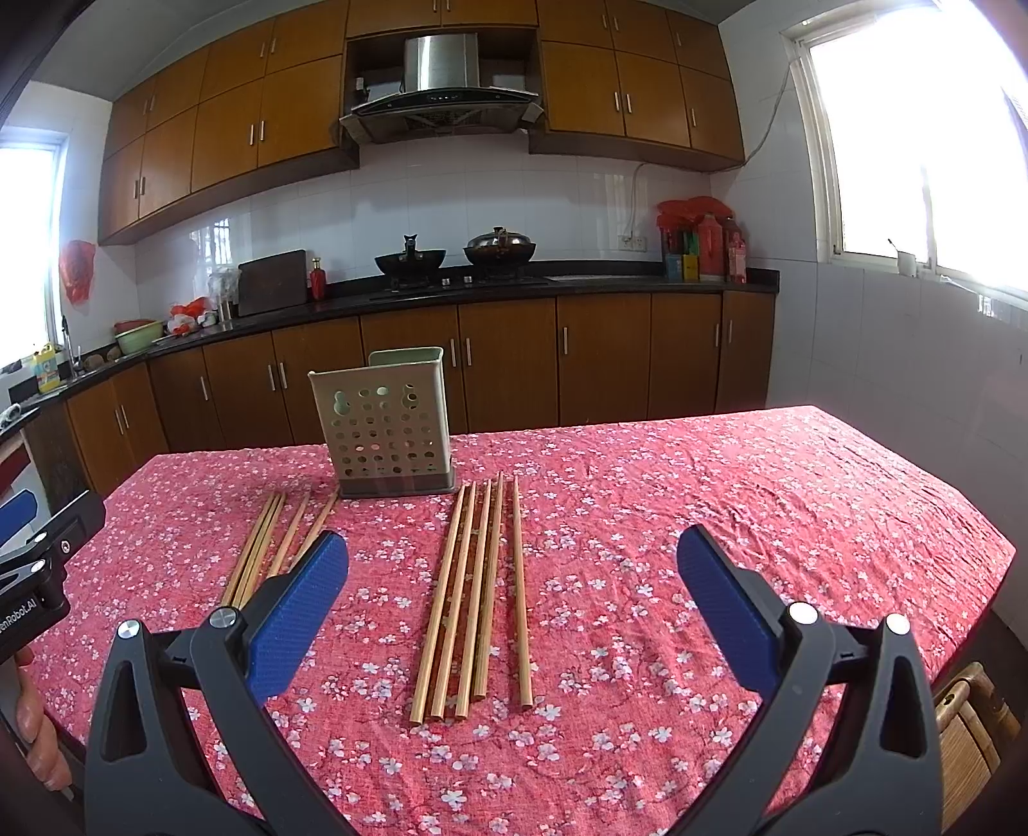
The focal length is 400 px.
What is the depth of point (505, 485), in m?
0.420
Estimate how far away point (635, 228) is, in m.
1.953
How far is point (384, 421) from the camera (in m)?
0.373
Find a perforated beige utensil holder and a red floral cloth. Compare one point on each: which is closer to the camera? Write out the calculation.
Perforated beige utensil holder: pixel (383, 413), depth: about 36.9 cm
Red floral cloth: pixel (640, 712), depth: about 17.1 cm
Comparison: 17.1 < 36.9
Closer: red floral cloth
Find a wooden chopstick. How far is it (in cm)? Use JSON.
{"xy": [455, 515], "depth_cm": 36.2}
